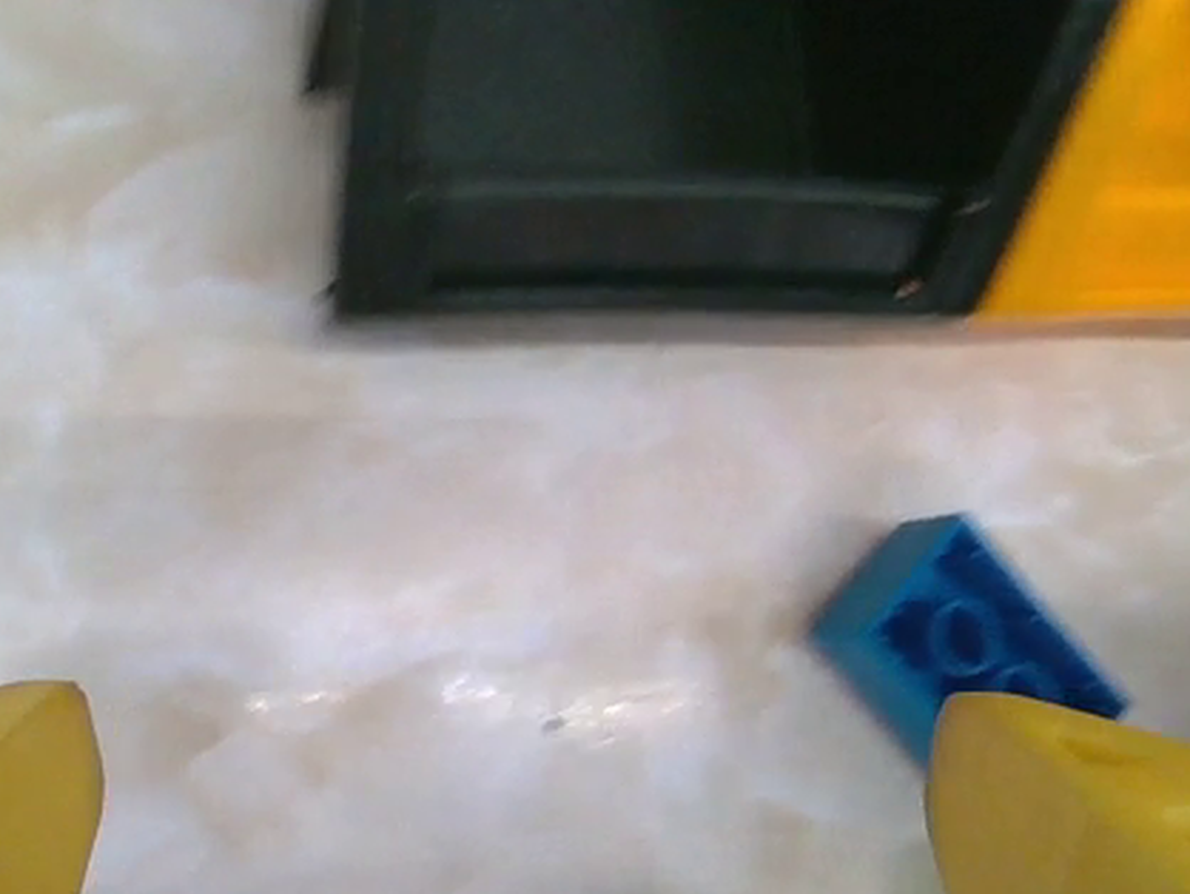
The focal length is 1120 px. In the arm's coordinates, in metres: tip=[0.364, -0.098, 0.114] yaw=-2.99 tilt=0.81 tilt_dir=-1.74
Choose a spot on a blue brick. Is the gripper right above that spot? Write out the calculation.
Blue brick: at (932, 619)
Going straight down, the gripper lands at: (320, 714)
Offset right in the picture ≈ 0.105 m
Offset up in the picture ≈ 0.016 m
Picture right, in the arm's axes = (cos(yaw), sin(yaw)) = (cos(-2.99), sin(-2.99)) = (-0.989, -0.151)
Picture up, in the arm's axes = (-sin(yaw), cos(yaw)) = (0.151, -0.989)
Move = offset right × picture right + offset up × picture up = 0.105 × (-0.989, -0.151) + 0.016 × (0.151, -0.989) = (-0.101, -0.032) m
Goal = tip + move = (0.364, -0.098) + (-0.101, -0.032) = (0.263, -0.130) m
Distance to move = √((-0.101)² + (-0.032)²) = 0.106 m
Lined up (within 0.02 m)? 0.106 ≥ 0.02, so no
